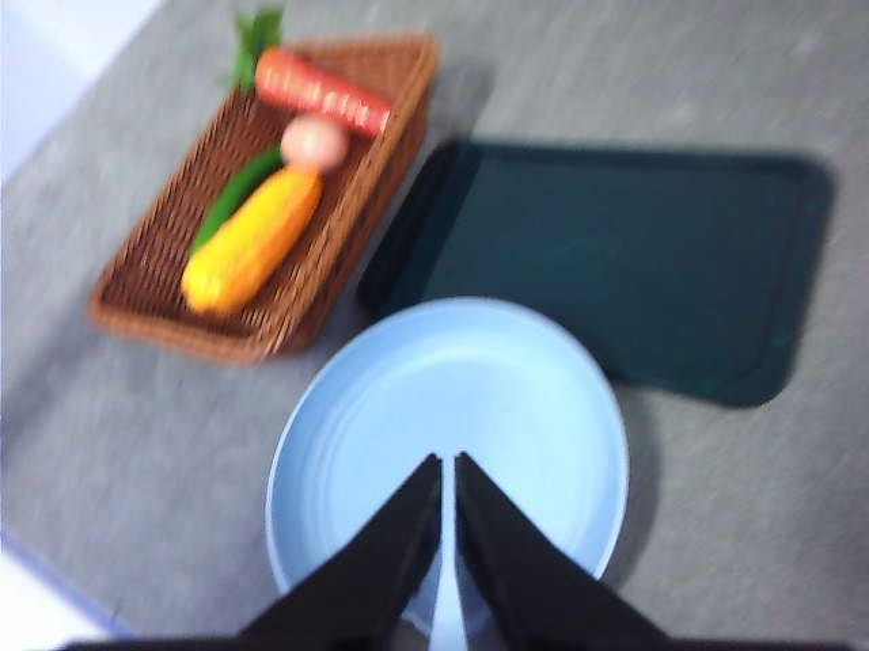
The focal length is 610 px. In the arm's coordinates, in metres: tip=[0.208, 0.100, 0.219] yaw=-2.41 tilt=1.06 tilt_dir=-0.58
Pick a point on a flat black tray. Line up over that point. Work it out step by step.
Flat black tray: at (638, 263)
Going straight down, the gripper lands at: (627, 635)
Gap right in the picture ≈ 0.040 m
Gap up in the picture ≈ 0.191 m
Picture right, in the arm's axes = (cos(yaw), sin(yaw)) = (cos(-2.41), sin(-2.41)) = (-0.744, -0.668)
Picture up, in the arm's axes = (-sin(yaw), cos(yaw)) = (0.668, -0.744)
Move = gap right × picture right + gap up × picture up = 0.040 × (-0.744, -0.668) + 0.191 × (0.668, -0.744) = (0.098, -0.169) m
New position = tip + move = (0.208, 0.100) + (0.098, -0.169) = (0.306, -0.069) m
Distance to move = √(0.098² + (-0.169)²) = 0.195 m
Lined up to begin with (within 0.02 m)? 0.195 ≥ 0.02, so no
